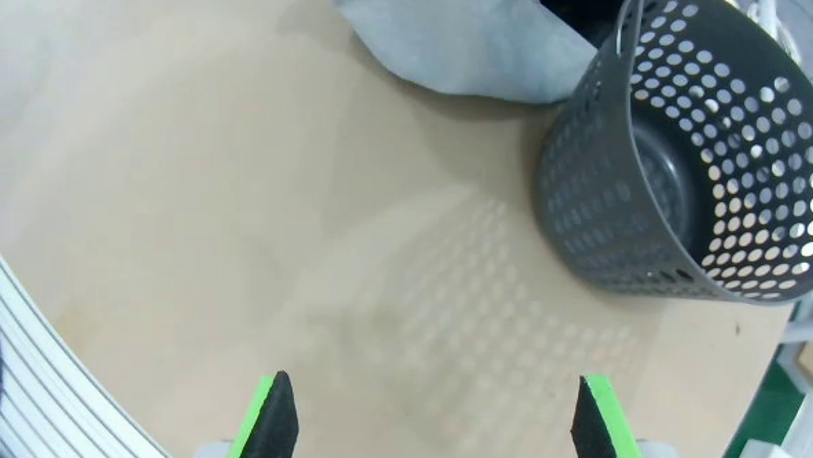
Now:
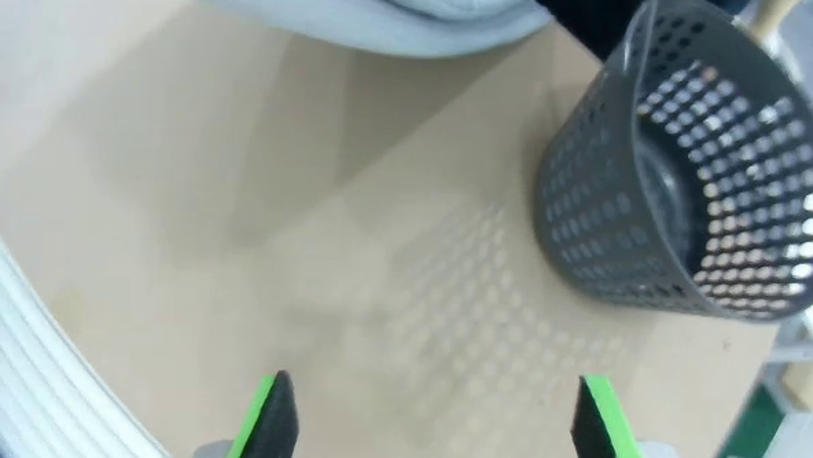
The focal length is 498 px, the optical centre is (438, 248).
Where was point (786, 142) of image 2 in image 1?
[786, 121]
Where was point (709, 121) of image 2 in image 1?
[708, 104]
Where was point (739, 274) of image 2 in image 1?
[747, 256]
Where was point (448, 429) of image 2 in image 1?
[458, 427]
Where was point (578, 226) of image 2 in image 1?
[580, 215]
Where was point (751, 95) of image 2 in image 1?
[749, 76]
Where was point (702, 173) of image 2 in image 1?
[705, 156]
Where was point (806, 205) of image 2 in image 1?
[812, 183]
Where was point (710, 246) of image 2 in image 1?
[717, 230]
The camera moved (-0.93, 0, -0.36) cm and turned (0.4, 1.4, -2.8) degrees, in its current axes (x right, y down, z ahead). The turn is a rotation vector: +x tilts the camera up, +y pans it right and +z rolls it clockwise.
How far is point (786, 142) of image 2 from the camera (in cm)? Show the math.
Match in image 1: (786, 121)
Lens distortion: too large to triangulate
Estimated depth: about 35.0 cm
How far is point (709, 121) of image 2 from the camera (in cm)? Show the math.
Match in image 1: (708, 104)
Lens distortion: too large to triangulate
Estimated depth: about 40.9 cm
